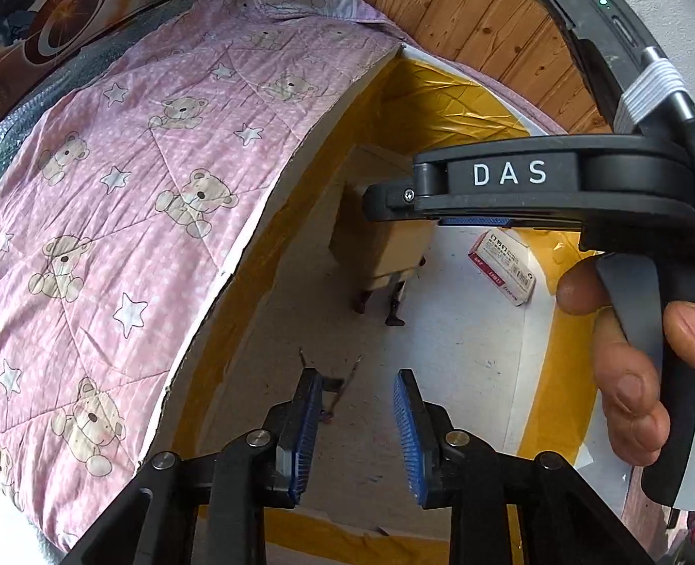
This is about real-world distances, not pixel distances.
point-to-point distance the spot at pixel (457, 108)–the spot at pixel (192, 176)	222 mm
point-to-point distance the spot at pixel (452, 370)–the spot at pixel (342, 284)	107 mm
point-to-point distance the spot at pixel (218, 165)–the spot at pixel (211, 179)	17 mm
sensor-to-spot at pixel (452, 370) distance	228 mm
the spot at pixel (233, 224) range from camera	225 mm
sensor-to-spot at pixel (218, 165) distance	242 mm
